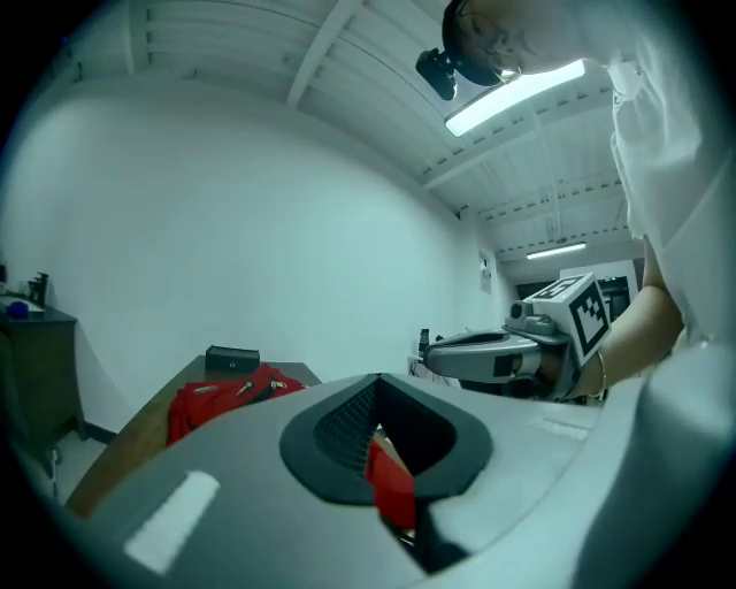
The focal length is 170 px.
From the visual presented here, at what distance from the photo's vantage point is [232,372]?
1.989ft

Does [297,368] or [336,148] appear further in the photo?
[336,148]

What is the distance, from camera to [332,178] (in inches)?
47.73

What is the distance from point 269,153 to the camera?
928 mm

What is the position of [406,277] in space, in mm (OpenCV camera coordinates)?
(340, -147, 1577)

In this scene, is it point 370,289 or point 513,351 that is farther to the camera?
point 370,289

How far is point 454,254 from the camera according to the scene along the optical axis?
2.189m

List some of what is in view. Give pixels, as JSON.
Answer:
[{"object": "backpack", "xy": [220, 403]}]

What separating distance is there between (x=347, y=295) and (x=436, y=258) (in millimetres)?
1227

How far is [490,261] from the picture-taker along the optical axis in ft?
8.295

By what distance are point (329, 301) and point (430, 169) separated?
2038mm

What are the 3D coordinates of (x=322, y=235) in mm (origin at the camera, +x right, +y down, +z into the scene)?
(-323, -402, 1136)

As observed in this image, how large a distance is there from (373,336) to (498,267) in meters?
3.692

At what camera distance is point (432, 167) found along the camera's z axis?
179.8 centimetres

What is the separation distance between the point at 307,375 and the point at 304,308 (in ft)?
1.341

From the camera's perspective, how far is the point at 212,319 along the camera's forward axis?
28.71 inches

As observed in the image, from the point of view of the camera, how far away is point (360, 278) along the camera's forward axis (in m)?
1.287

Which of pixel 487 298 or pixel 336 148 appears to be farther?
pixel 487 298
